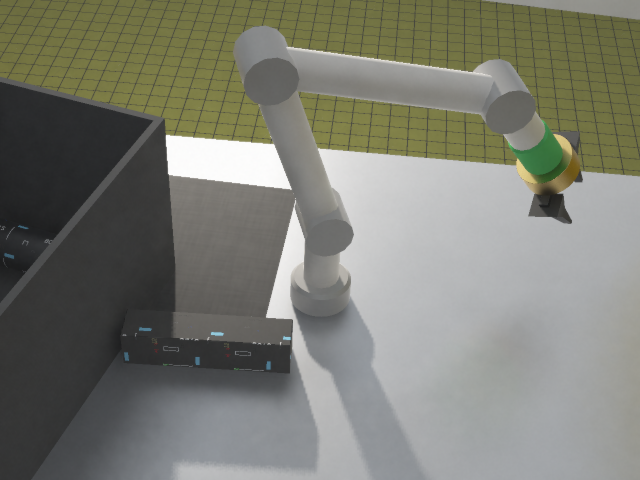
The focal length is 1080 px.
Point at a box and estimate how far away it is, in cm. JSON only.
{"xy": [207, 341], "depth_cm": 114.2}
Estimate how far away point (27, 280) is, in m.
0.949
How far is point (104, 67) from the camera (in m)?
3.208
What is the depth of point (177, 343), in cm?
114.6
